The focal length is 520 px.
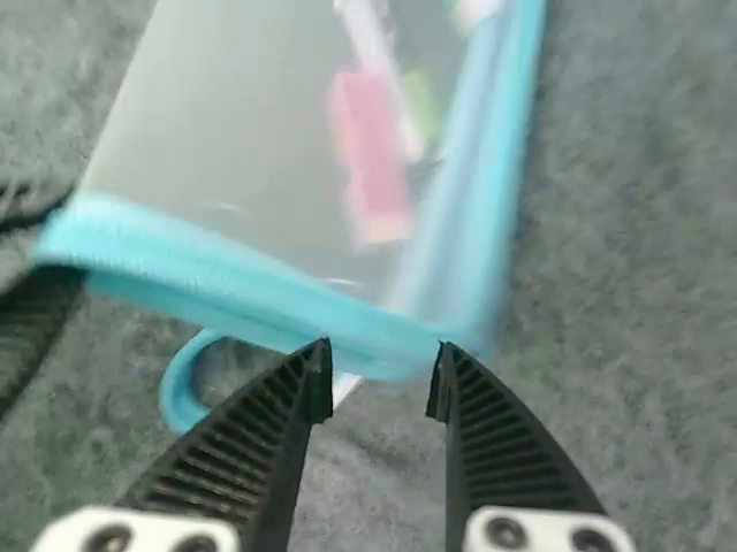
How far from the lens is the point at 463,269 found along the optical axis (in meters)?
0.230

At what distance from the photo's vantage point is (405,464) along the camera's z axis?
22.8 centimetres

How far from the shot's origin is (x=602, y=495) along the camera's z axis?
23.3 cm

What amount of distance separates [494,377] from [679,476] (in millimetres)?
175

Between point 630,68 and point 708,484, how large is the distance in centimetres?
19.3

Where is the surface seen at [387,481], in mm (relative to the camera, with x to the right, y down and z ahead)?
(4, 90, 228)

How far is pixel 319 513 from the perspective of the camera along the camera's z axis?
0.741ft

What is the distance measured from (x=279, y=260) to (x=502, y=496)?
16.0cm

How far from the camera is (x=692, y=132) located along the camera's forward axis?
238 mm

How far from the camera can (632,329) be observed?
0.234 metres

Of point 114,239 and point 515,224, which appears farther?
point 515,224

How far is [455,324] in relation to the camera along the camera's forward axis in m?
0.228

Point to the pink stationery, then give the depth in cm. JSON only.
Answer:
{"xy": [369, 155], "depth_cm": 22.8}

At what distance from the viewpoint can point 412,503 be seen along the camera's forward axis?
0.749 feet

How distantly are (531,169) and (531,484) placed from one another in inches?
6.87

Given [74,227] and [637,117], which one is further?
[637,117]

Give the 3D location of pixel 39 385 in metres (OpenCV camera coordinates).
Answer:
(-0.144, 0.047, 0.221)

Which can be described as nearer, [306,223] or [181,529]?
[181,529]

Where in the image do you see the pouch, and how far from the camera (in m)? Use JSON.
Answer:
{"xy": [255, 137], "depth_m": 0.224}
